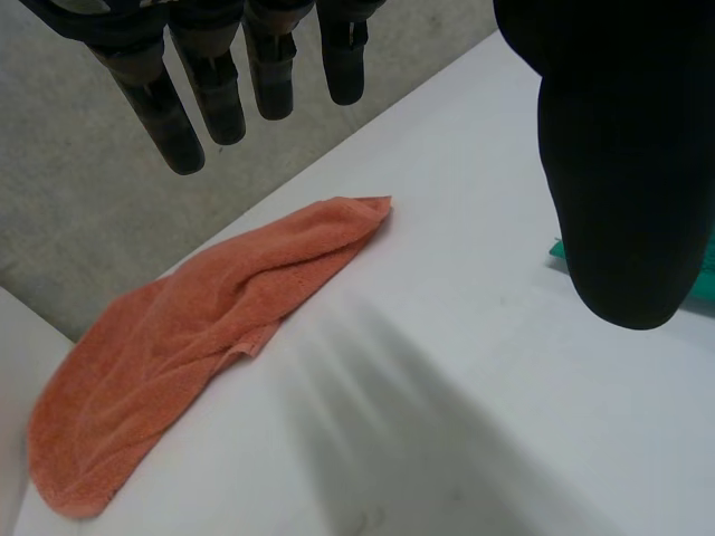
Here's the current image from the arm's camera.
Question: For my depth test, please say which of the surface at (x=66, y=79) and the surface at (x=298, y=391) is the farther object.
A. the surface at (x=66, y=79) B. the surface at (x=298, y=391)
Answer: A

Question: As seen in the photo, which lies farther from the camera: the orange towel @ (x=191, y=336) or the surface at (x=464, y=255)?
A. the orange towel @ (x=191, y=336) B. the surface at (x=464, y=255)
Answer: A

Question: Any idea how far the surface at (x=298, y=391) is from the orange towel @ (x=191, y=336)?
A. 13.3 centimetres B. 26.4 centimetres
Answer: A

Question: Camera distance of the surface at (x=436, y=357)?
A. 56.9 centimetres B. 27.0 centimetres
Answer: B

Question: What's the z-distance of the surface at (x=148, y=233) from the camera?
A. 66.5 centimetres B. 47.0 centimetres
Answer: A

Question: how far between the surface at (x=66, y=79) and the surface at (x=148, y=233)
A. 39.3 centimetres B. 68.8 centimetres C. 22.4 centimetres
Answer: C

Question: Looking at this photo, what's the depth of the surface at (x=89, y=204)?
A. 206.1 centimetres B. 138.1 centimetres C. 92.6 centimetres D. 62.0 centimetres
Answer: D

